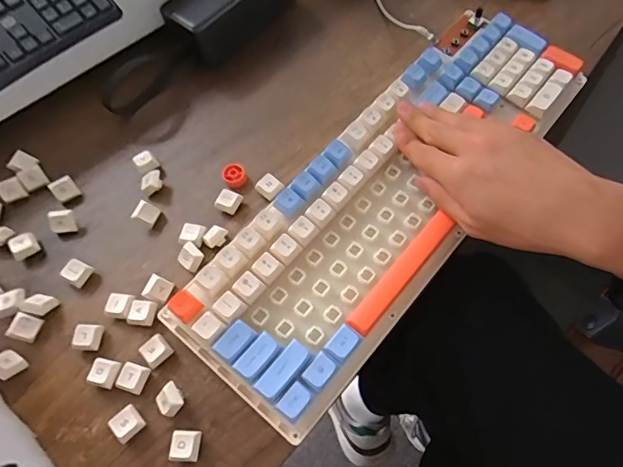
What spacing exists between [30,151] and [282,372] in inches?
12.31

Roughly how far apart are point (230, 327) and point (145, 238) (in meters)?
0.124

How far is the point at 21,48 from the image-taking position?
1.362ft

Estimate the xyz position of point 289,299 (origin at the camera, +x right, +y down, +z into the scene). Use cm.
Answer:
(-1.5, 4.7, 33.1)

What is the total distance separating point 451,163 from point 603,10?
0.313 metres

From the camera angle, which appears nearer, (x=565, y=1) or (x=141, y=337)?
(x=141, y=337)

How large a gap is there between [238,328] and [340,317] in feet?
0.227

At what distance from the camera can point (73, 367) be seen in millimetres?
345

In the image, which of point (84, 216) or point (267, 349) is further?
point (84, 216)

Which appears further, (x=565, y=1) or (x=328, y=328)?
(x=565, y=1)

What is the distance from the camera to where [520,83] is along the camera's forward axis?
38.7 cm

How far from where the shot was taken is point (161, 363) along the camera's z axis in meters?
0.337

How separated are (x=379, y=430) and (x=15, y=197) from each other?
0.566 meters

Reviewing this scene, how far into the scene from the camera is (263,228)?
0.341 m

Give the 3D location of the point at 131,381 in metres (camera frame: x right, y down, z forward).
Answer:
(-0.121, 0.101, 0.326)

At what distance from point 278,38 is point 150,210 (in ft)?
0.721

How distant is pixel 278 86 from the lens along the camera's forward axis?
44.6cm

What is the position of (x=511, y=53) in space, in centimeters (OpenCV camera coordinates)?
(18.1, -16.2, 40.2)

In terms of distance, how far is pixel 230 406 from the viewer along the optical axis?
0.322 m

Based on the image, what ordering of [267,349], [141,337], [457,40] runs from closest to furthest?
1. [267,349]
2. [141,337]
3. [457,40]

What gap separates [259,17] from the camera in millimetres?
470

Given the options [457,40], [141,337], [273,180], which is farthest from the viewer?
[457,40]

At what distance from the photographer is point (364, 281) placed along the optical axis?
13.14 inches
